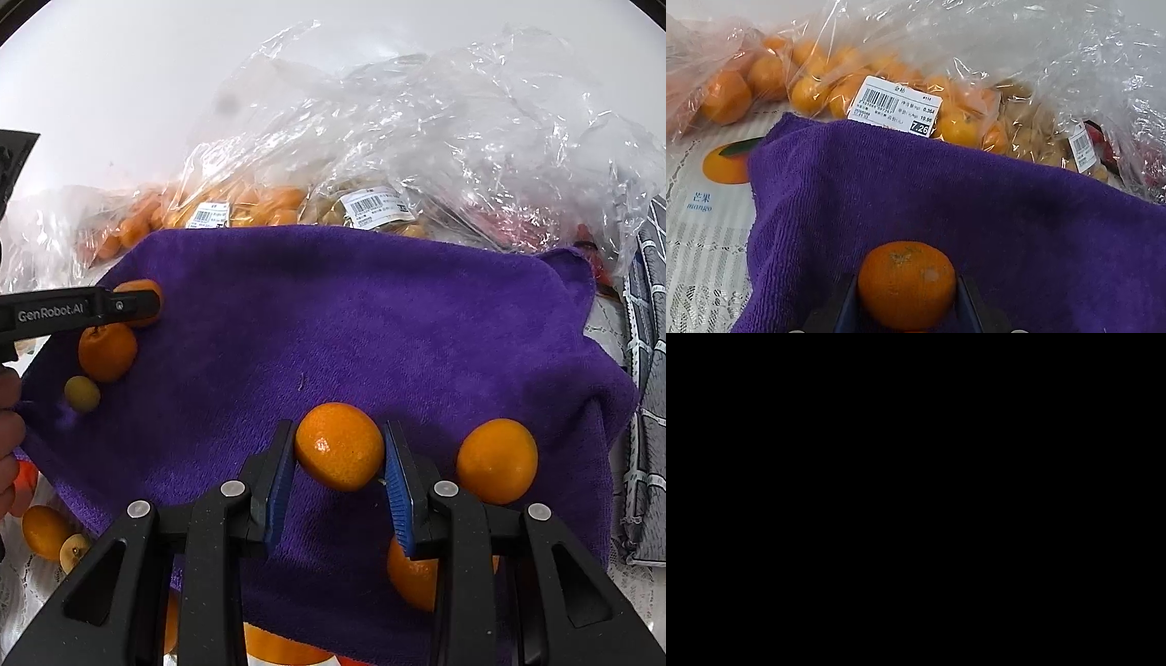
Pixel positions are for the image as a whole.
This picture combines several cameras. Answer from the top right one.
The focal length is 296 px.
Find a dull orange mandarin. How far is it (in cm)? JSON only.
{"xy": [905, 283], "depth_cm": 10.4}
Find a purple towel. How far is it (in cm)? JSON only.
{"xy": [1008, 219], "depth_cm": 17.7}
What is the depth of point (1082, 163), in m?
0.208
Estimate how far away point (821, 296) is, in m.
0.117
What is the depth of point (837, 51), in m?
0.190
